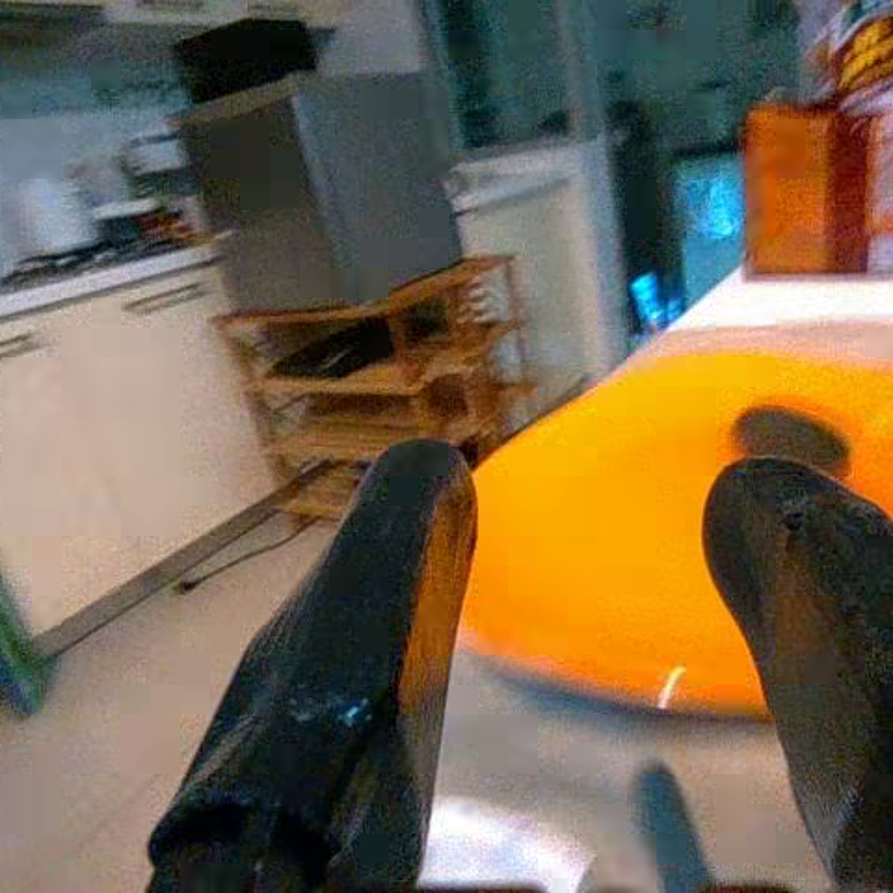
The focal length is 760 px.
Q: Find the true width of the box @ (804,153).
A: roughly 8.1 centimeters
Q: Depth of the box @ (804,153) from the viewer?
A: roughly 51.8 centimeters
